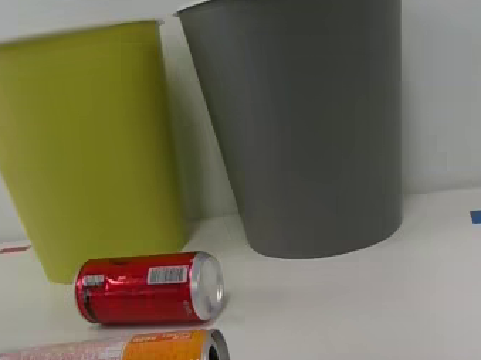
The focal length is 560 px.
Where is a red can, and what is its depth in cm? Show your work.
Position in the image: (176, 285)
Opposite edges: (75, 291), (223, 286)
Span in the image = √((223 - 75)² + (291 - 286)²) = 148 px
Real span ≈ 11.2 cm
Depth = focal length × real span / span in the image = 560 × 11.2 / 148 = 42.4 cm
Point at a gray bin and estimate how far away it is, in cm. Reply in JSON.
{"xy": [304, 107], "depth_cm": 44.8}
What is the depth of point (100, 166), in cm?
50.5
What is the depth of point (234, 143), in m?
0.493
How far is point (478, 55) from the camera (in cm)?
57.2
